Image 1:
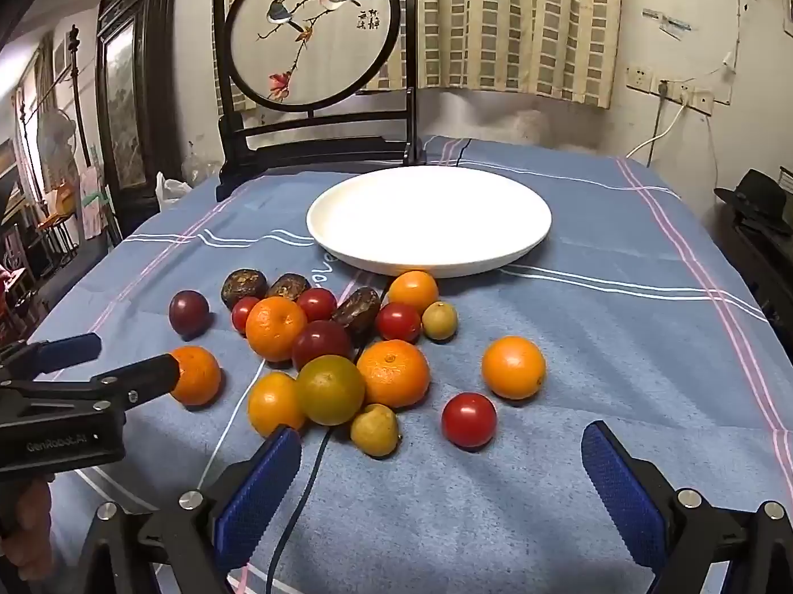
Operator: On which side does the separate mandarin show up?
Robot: Left.
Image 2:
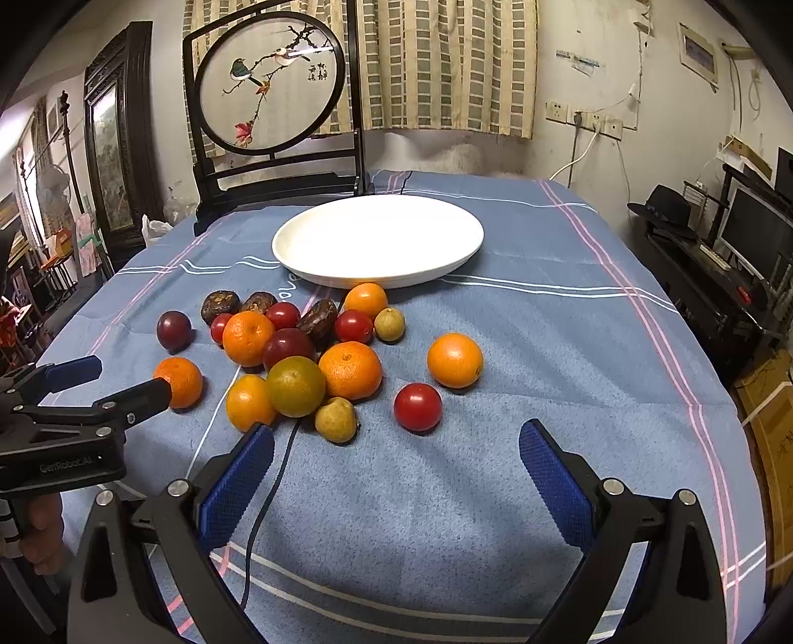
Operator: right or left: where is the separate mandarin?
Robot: Left.
